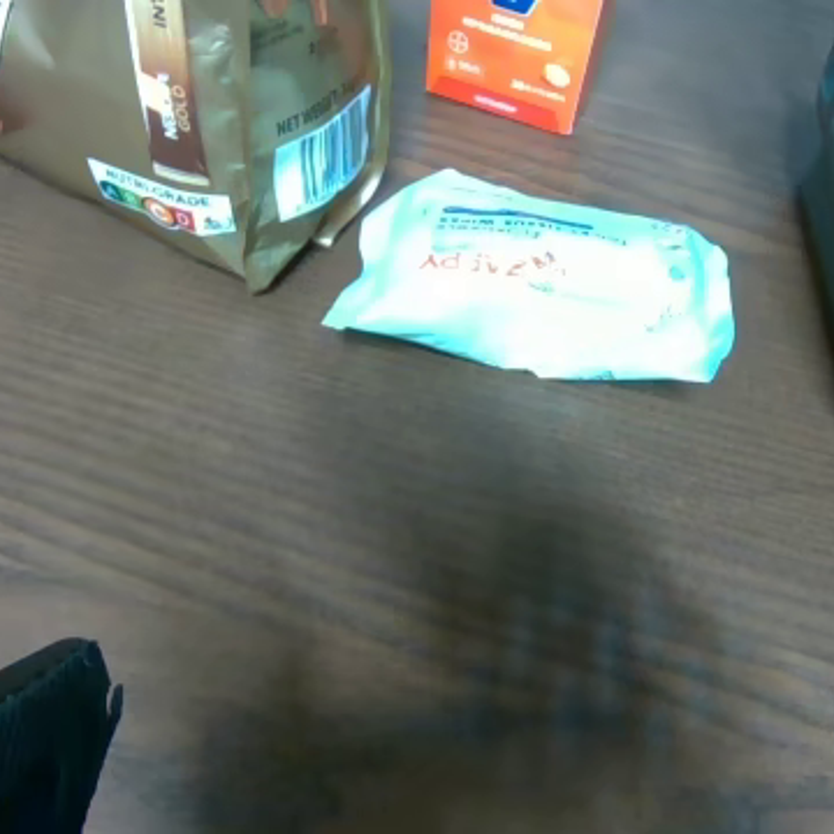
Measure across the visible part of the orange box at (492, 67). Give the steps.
Physical span ≈ 7.1 cm
Edges: (427, 67), (594, 67)
Span in pixels = 594 - 427 = 167 px
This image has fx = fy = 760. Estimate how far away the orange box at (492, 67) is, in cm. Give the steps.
Depth = focal length * physical span / span in pixels = 760 * 7.1 / 167 = 32.3 cm
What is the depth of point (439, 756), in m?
0.181
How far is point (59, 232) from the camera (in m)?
0.262
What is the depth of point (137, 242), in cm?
26.5
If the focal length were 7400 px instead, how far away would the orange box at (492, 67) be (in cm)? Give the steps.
Depth = focal length * physical span / span in pixels = 7400 * 7.1 / 167 = 314.6 cm
